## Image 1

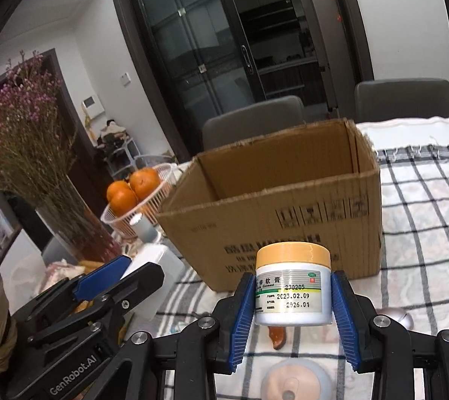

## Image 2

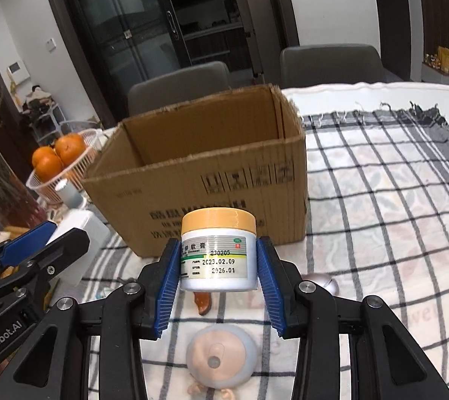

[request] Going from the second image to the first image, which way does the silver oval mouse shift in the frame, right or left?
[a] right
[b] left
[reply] a
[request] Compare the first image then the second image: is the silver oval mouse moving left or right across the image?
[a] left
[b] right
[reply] a
